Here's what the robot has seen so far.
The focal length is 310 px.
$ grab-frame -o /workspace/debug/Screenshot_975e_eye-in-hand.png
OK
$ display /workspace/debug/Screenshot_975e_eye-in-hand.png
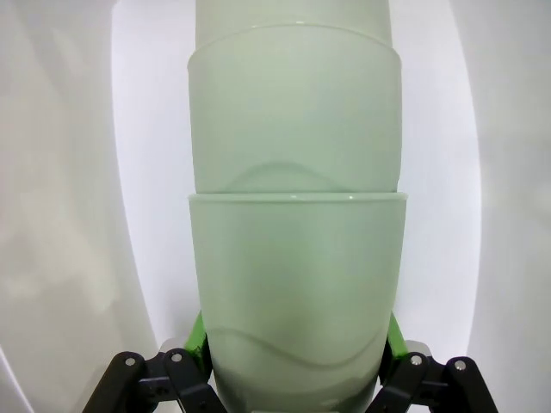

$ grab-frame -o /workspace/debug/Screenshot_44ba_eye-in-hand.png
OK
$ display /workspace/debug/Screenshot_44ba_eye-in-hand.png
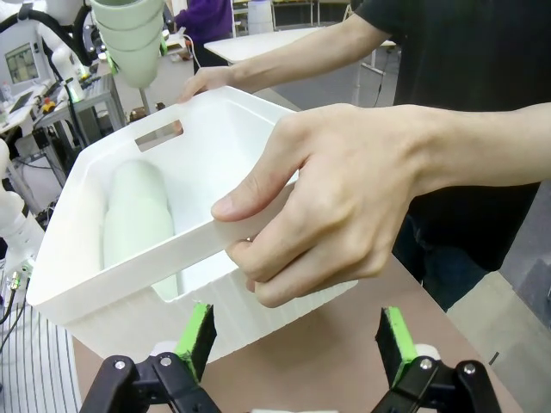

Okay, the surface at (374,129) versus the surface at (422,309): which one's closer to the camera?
surface at (374,129)
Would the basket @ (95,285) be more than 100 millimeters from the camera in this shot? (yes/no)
yes
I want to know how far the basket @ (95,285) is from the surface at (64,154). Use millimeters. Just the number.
2759
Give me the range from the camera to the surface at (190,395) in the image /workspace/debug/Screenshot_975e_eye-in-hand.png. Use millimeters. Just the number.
79
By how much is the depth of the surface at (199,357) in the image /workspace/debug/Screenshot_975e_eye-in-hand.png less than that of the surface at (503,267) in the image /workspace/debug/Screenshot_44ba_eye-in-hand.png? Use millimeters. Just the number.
1420
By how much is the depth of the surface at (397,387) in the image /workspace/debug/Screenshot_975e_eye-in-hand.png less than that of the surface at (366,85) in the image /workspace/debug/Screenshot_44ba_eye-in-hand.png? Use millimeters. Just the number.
3293
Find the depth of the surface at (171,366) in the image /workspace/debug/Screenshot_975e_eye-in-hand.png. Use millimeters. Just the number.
89
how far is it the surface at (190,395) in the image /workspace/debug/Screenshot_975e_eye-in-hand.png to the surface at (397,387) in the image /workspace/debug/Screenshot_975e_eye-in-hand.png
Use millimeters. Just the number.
62
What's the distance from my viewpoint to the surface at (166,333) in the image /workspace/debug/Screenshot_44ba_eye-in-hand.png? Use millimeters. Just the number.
207
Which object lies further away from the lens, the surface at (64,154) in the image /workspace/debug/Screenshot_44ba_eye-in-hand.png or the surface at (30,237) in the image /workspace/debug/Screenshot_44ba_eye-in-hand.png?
surface at (64,154) in the image /workspace/debug/Screenshot_44ba_eye-in-hand.png
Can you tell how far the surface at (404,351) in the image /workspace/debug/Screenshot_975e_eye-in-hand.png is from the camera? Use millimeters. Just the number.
98
